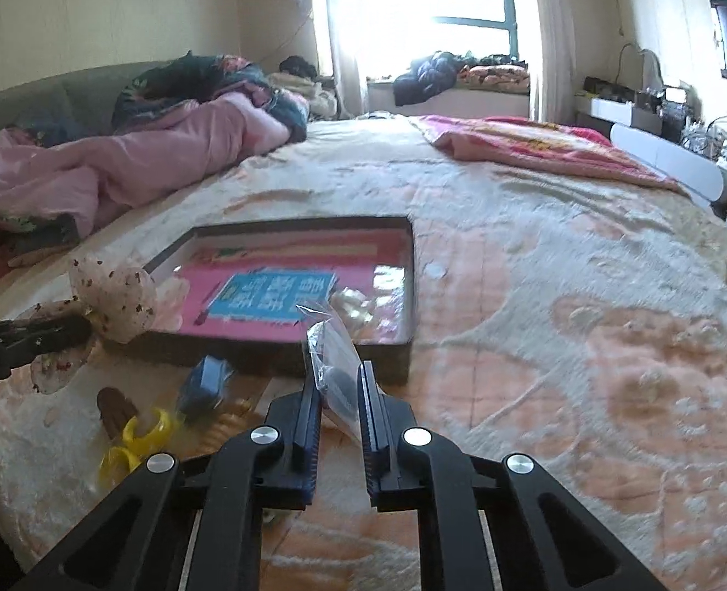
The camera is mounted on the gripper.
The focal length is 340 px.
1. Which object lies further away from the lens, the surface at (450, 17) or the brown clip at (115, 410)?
The surface at (450, 17).
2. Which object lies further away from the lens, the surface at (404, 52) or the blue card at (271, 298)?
The surface at (404, 52).
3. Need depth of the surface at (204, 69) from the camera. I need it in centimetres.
Around 103.1 cm.
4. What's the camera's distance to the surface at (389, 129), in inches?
49.4 in from the camera.
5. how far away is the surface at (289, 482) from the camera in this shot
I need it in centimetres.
It's roughly 6.7 cm from the lens.
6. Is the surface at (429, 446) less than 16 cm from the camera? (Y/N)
Y
